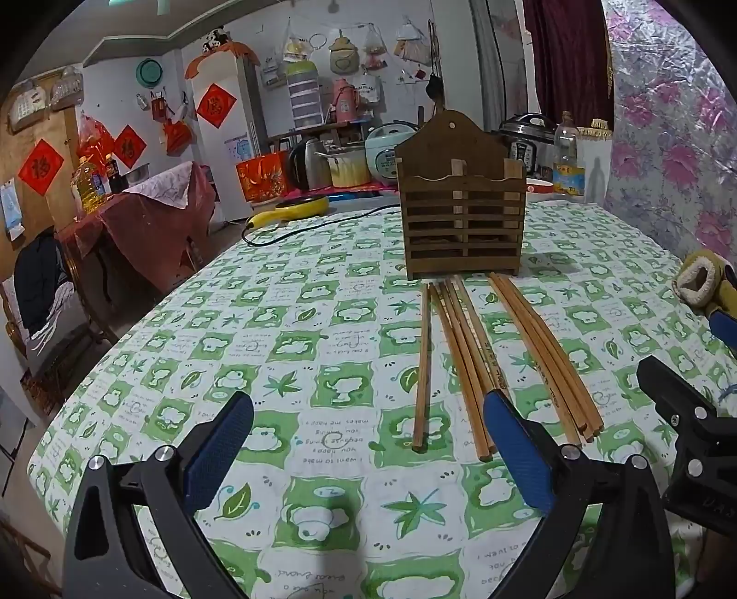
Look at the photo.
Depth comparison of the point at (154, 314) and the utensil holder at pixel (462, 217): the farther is the point at (154, 314).
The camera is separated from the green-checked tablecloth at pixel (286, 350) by 23.5cm.
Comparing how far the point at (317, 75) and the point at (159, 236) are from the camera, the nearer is the point at (159, 236).
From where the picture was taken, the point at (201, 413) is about 17.9cm away.
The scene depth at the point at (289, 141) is 202.1cm.
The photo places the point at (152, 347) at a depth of 25.5cm.
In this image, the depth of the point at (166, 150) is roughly 192.0cm.
